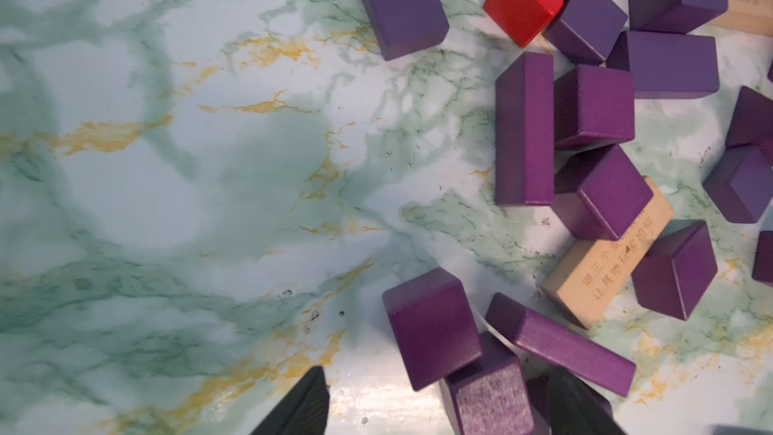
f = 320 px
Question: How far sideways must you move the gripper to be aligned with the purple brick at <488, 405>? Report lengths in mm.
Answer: right 21 mm

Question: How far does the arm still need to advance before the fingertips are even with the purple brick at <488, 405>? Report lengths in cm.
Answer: 1.3 cm

